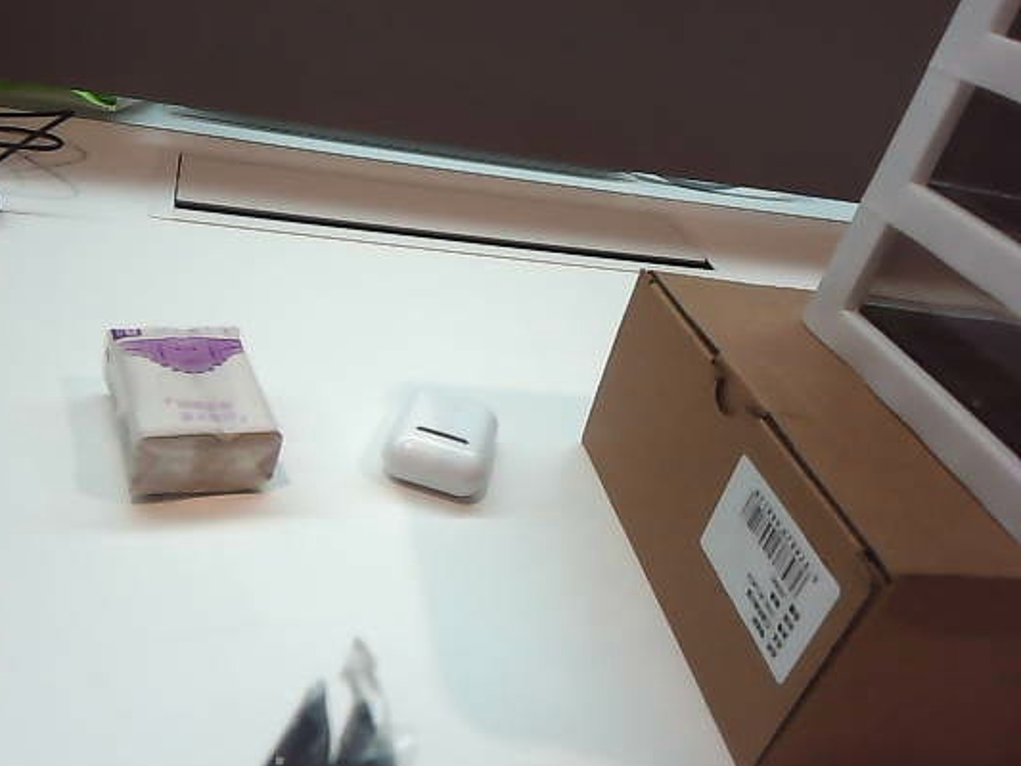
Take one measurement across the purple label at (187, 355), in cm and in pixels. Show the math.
Real size ~ 3.7 cm
Edge pixels: (136, 355), (234, 355)
Apparent size = 234 - 136 = 98 px
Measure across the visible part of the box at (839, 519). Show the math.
Real size ~ 10.3 cm
Edge pixels: (662, 604), (945, 469)
Apparent size = sqrt((945 - 662)**2 + (604 - 469)**2) = 314 px
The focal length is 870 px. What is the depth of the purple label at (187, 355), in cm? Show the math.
Distance = focal length * real size / apparent size = 870 * 3.7 / 98 = 32.8 cm
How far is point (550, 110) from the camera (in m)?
0.666
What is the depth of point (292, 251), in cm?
50.8
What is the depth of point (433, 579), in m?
0.312
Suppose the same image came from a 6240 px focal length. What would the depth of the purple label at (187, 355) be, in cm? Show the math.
Distance = focal length * real size / apparent size = 6240 * 3.7 / 98 = 235.6 cm
